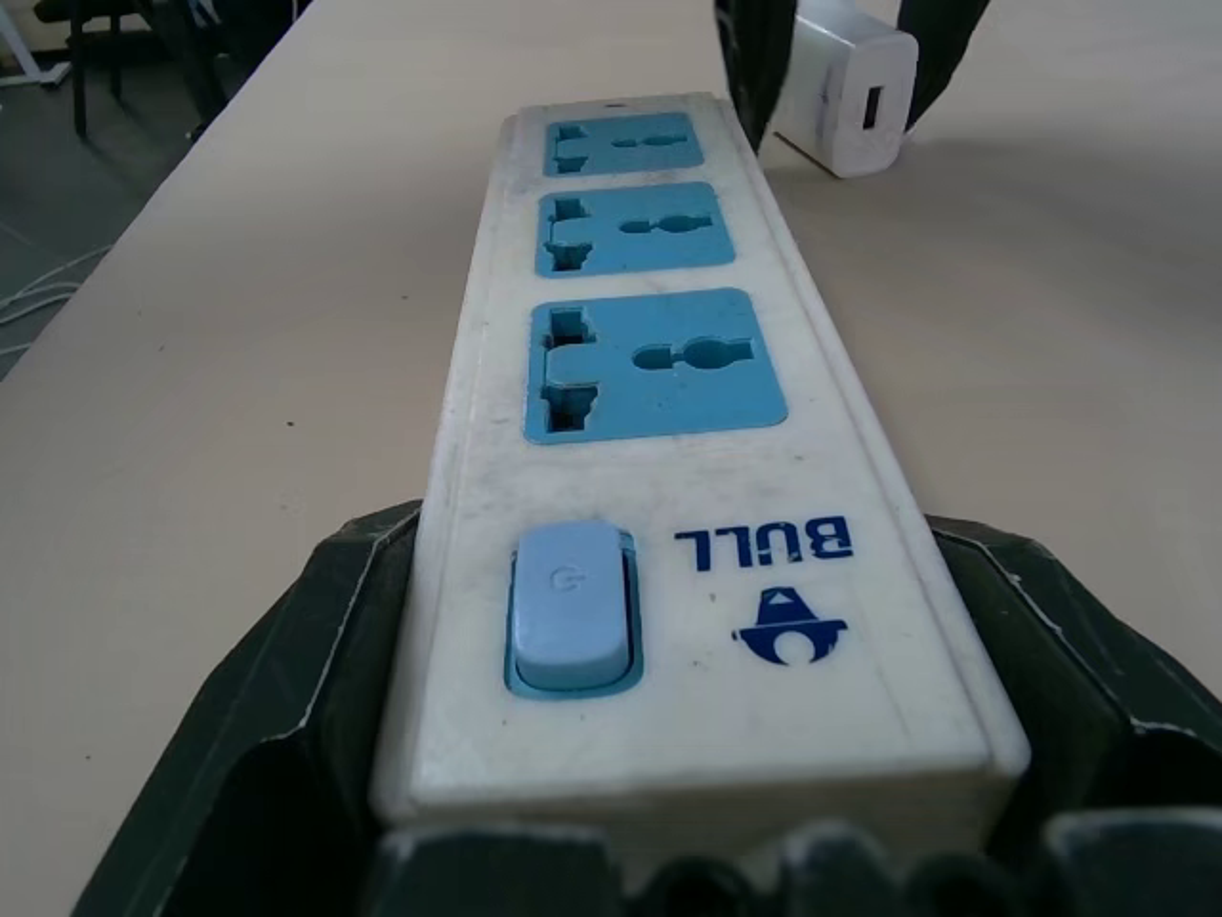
**Give your best guess for how wide the light-blue switch at (x=569, y=631) is. Measure in millimeters. Tell me briefly.**
roughly 10 mm

**Quick one: the power strip at (x=690, y=639) or the white charger at (x=846, y=96), which is farther out from the camera? Tell me briefly.**
the white charger

**What's the z-distance of the light-blue switch at (x=569, y=631) from the camera? Measure in millimeters. Tell me briefly.**
About 66 mm.

